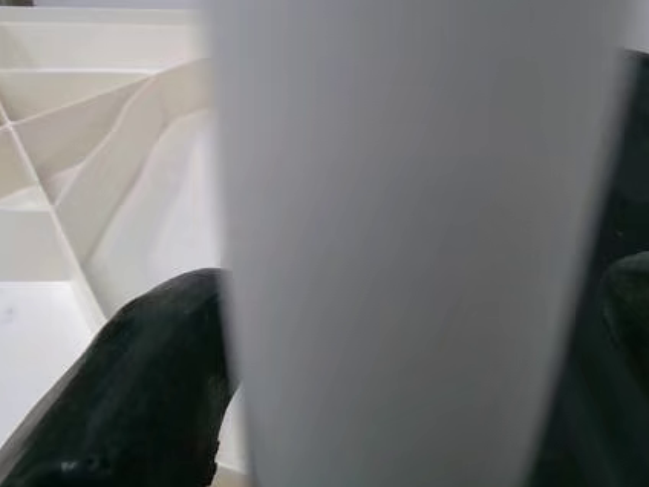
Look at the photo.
Query: depth of pixel (x=72, y=97)
Result: 40.9 centimeters.
Query: quick q: pixel (x=37, y=150) farther from cam than pixel (x=23, y=282)? Reply YES or NO.
Result: YES.
Query: Pixel (x=193, y=152) or pixel (x=257, y=486), farther from camera?
Result: Pixel (x=193, y=152).
